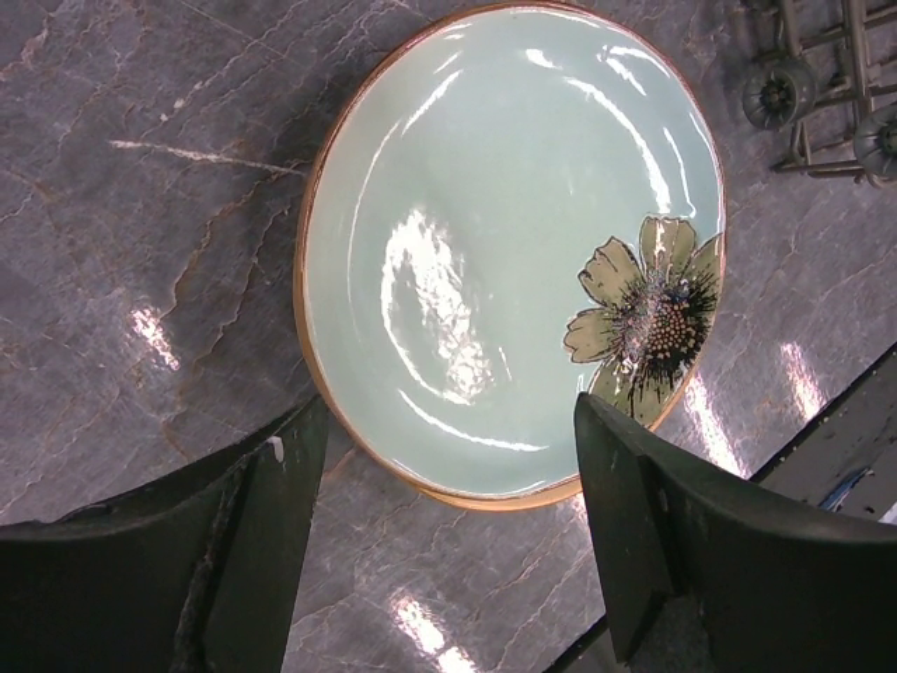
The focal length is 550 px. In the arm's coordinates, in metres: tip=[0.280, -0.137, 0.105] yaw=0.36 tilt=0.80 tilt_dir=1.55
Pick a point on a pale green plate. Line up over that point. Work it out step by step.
Pale green plate: at (515, 216)
Going straight down, the gripper lands at: (387, 359)
Error right in the picture ≈ 0.058 m
Error up in the picture ≈ 0.057 m
Picture right, in the arm's axes = (cos(yaw), sin(yaw)) = (cos(0.36), sin(0.36)) = (0.936, 0.352)
Picture up, in the arm's axes = (-sin(yaw), cos(yaw)) = (-0.352, 0.936)
Move = error right × picture right + error up × picture up = 0.058 × (0.936, 0.352) + 0.057 × (-0.352, 0.936) = (0.034, 0.074) m
Goal = tip + move = (0.280, -0.137) + (0.034, 0.074) = (0.314, -0.063) m
Distance to move = √(0.034² + 0.074²) = 0.081 m
Lined up before moving (within 0.02 m)? 0.081 ≥ 0.02, so no
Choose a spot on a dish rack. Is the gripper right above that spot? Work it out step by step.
Dish rack: at (782, 94)
Going straight down, the gripper lands at: (387, 359)
Error right in the picture ≈ 0.195 m
Error up in the picture ≈ 0.117 m
Picture right, in the arm's axes = (cos(yaw), sin(yaw)) = (cos(0.36), sin(0.36)) = (0.936, 0.352)
Picture up, in the arm's axes = (-sin(yaw), cos(yaw)) = (-0.352, 0.936)
Move = error right × picture right + error up × picture up = 0.195 × (0.936, 0.352) + 0.117 × (-0.352, 0.936) = (0.141, 0.178) m
Goal = tip + move = (0.280, -0.137) + (0.141, 0.178) = (0.421, 0.041) m
Distance to move = √(0.141² + 0.178²) = 0.227 m
Lined up (within 0.02 m)? 0.227 ≥ 0.02, so no
